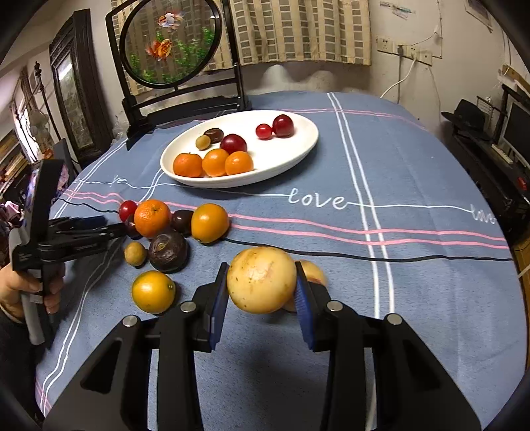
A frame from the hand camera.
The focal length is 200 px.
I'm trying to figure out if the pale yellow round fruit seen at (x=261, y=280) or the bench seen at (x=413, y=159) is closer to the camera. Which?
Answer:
I'd say the pale yellow round fruit.
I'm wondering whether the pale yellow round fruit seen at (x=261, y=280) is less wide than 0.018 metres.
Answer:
Nope
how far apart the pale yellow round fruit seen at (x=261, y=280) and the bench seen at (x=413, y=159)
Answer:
My estimate is 30.5 centimetres.
